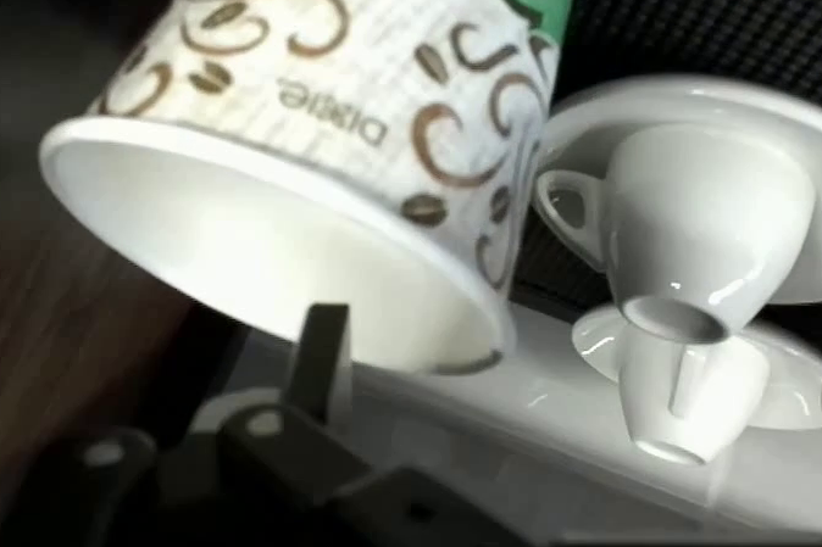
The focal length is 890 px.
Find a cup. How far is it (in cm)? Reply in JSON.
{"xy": [349, 23], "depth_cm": 14.2}
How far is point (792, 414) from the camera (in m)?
0.41
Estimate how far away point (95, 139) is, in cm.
13.8
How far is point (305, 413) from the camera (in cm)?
12.1
